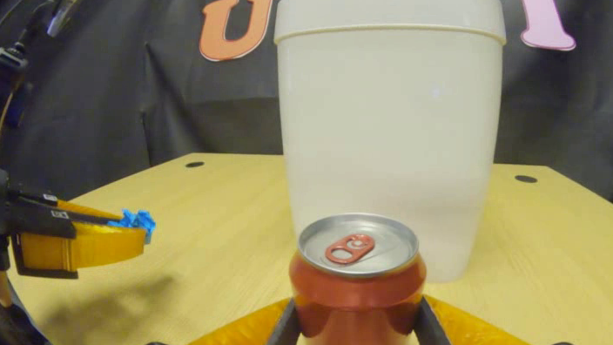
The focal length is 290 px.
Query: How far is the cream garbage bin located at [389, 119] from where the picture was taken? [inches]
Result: 8.1
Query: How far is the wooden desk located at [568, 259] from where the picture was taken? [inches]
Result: 8.2
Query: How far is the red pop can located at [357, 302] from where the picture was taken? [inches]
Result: 3.6
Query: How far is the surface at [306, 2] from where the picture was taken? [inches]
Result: 7.7
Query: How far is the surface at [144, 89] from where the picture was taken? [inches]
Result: 36.0
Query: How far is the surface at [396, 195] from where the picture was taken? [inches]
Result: 8.9
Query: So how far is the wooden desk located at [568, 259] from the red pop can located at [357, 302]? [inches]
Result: 12.7
